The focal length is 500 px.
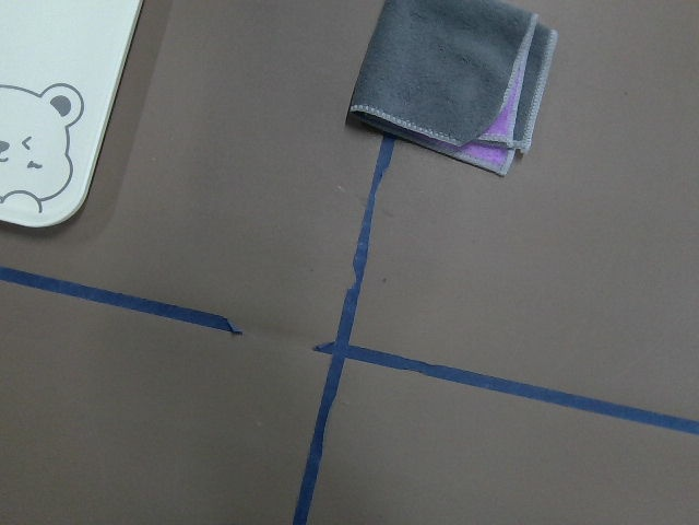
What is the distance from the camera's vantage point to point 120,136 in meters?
0.38

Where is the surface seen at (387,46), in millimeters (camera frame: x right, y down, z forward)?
(27, -161, 379)

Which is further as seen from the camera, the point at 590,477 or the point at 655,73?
the point at 655,73

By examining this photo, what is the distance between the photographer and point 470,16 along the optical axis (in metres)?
0.38

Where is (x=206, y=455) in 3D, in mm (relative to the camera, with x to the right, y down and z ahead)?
(-104, 140, 363)

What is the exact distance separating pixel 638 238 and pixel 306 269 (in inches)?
10.11

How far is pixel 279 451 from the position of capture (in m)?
0.36

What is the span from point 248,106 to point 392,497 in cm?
30.9

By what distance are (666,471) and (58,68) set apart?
1.804 ft

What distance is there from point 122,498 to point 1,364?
0.13 meters

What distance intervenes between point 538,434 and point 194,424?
0.25 m

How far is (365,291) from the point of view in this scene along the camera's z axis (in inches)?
14.87

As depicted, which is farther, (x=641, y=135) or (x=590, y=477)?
(x=641, y=135)

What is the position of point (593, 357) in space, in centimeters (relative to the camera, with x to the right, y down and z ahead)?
(18.3, 7.3, 38.1)

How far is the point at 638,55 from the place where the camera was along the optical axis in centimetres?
40.3

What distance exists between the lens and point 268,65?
15.33 inches

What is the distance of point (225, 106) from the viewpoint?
385 mm

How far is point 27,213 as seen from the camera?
37.0cm

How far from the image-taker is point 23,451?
1.175 ft

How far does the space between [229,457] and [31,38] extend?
0.35 m
